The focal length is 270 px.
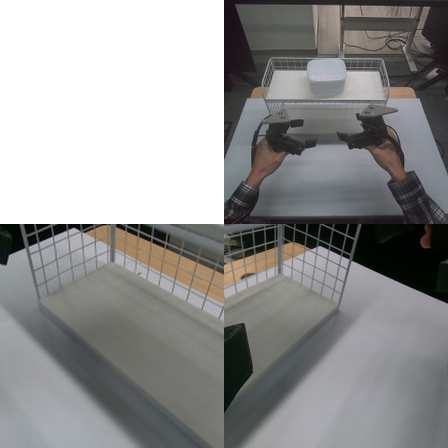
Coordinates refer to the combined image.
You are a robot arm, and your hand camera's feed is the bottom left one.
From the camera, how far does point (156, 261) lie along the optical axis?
0.51 metres

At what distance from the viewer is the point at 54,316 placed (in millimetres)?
374

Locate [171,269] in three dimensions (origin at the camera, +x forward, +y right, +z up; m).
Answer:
(0.493, 0.107, 0.120)

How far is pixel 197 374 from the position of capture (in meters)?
0.30

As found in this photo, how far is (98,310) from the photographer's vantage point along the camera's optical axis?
376mm

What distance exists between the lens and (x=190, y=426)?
0.862 feet

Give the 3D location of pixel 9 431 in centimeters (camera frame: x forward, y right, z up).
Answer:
(27.3, -10.8, -10.0)

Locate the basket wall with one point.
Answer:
(90, 239)

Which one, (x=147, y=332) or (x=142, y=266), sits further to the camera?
(x=142, y=266)

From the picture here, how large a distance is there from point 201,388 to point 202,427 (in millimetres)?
44

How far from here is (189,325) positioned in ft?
1.16

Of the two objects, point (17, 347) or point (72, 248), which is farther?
point (72, 248)

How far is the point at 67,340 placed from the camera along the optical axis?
1.180ft

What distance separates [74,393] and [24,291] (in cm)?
21.2

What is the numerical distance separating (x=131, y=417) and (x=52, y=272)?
29.0cm

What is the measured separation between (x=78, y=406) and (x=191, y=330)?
0.17 metres

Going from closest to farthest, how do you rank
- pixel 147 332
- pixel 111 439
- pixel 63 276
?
pixel 111 439 → pixel 147 332 → pixel 63 276

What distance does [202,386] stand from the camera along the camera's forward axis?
292 mm
